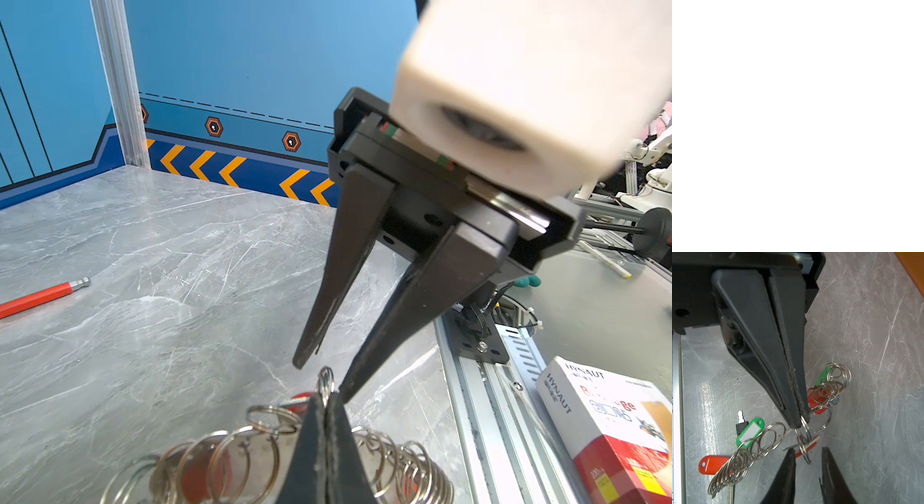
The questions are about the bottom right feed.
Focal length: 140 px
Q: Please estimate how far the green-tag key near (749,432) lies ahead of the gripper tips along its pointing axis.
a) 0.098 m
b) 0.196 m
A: a
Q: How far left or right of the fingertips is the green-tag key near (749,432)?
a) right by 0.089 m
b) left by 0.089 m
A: b
